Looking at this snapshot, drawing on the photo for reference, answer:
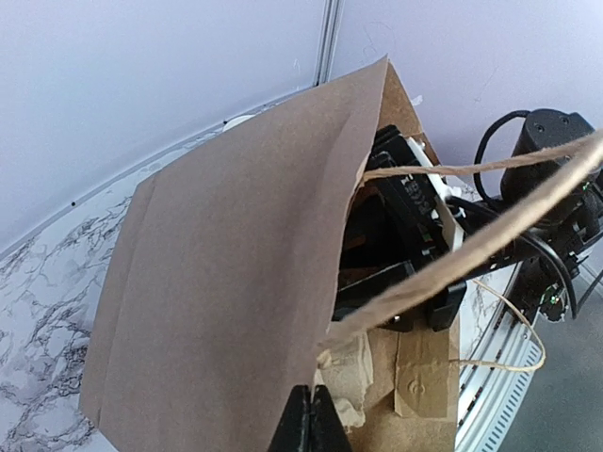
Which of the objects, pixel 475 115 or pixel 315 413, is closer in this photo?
pixel 315 413

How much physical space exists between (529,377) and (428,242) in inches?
17.88

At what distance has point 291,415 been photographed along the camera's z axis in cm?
7.3

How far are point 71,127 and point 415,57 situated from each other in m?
0.772

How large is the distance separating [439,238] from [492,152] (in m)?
0.632

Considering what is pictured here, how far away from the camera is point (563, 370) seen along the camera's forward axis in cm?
42.2

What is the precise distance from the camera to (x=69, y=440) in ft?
0.946

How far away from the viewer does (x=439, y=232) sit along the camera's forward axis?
18.2cm

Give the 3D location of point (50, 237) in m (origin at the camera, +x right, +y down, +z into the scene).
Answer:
(-0.495, 0.011, 0.476)

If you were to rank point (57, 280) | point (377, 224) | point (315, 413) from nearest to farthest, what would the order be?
point (315, 413)
point (377, 224)
point (57, 280)

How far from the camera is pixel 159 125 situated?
61.6cm

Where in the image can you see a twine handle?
(490, 231)

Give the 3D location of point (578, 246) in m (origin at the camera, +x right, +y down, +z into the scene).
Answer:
(0.217, 0.011, 0.191)

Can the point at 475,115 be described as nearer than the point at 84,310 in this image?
No

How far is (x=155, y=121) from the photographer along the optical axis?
60.3 cm

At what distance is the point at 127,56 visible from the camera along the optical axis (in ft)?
1.502

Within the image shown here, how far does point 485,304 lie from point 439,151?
0.444 m

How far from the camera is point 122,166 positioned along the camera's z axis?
0.602 meters
